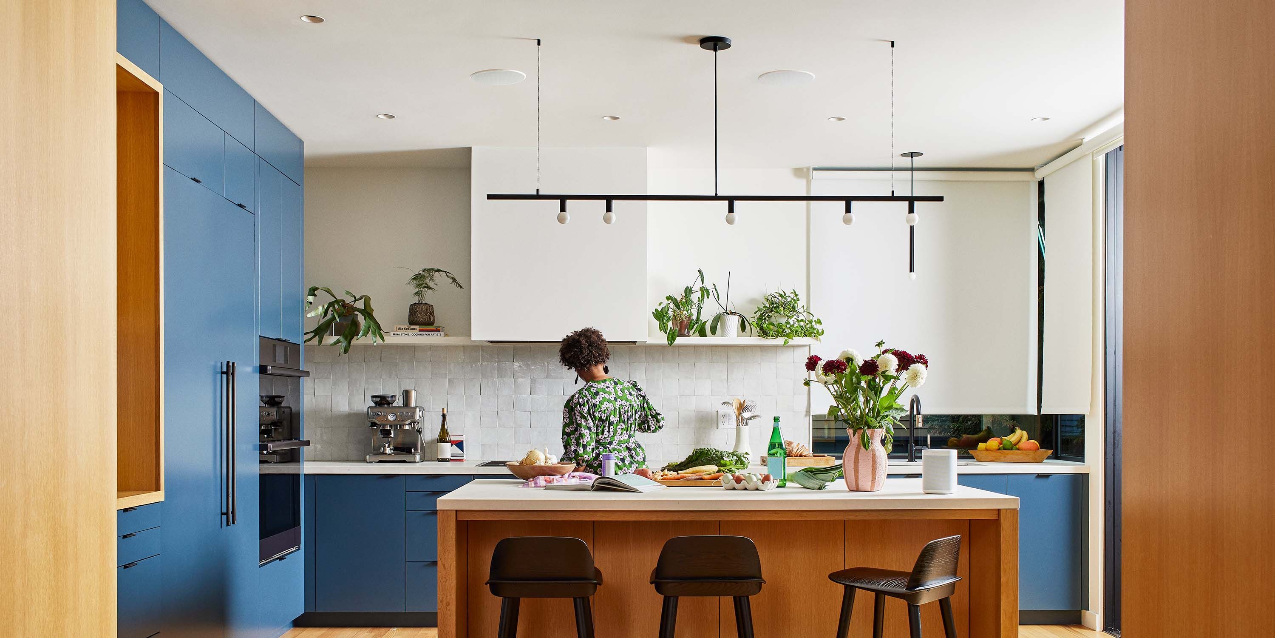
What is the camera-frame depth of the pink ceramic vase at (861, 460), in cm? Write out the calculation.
Edge pixels: (865, 429), (865, 491)
Real size across the line of sight ~ 22.8 cm
Apparent size = 491 - 429 = 62 px
Focal length ~ 930 px
Depth = focal length * real size / apparent size = 930 * 22.8 / 62 = 342.0 cm
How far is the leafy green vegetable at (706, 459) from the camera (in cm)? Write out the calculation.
Edge pixels: (663, 467), (747, 464)
Real size across the line of sight ~ 34.4 cm
Apparent size = sqrt((747 - 663)**2 + (467 - 464)**2) = 84 px
Depth = focal length * real size / apparent size = 930 * 34.4 / 84 = 380.9 cm
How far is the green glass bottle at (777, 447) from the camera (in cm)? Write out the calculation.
Edge pixels: (778, 416), (778, 486)
Real size across the line of sight ~ 26.8 cm
Apparent size = 486 - 416 = 70 px
Depth = focal length * real size / apparent size = 930 * 26.8 / 70 = 356.1 cm
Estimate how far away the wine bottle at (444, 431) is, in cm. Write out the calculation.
Edge pixels: (444, 407), (443, 461)
Real size across the line of sight ~ 31.6 cm
Apparent size = sqrt((444 - 443)**2 + (461 - 407)**2) = 54 px
Depth = focal length * real size / apparent size = 930 * 31.6 / 54 = 544.2 cm
